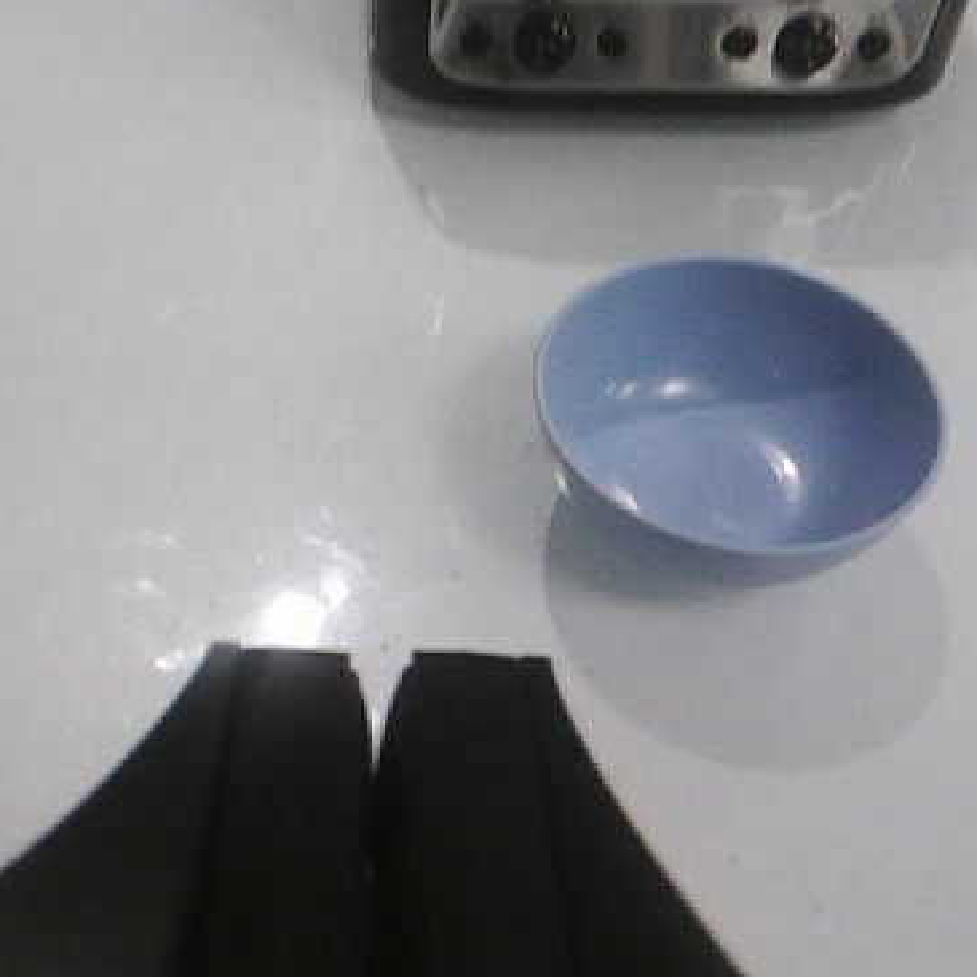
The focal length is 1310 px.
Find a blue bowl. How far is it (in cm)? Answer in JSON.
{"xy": [721, 400], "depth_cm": 49.5}
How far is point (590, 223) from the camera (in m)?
0.570
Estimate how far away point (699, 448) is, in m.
0.486
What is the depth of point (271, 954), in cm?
7.8
